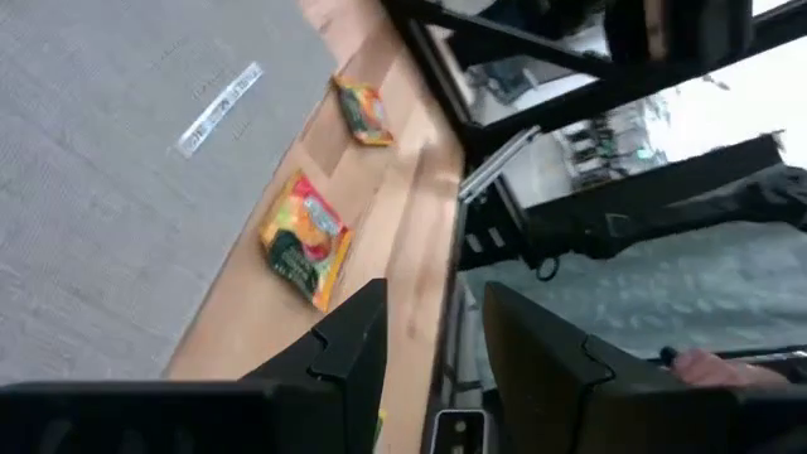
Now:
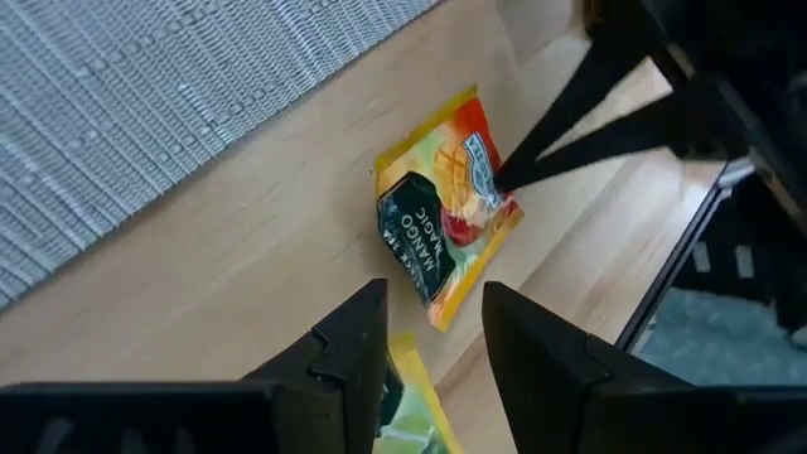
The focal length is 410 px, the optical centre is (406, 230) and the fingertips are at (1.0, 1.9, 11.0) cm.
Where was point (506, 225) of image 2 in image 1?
[344, 242]
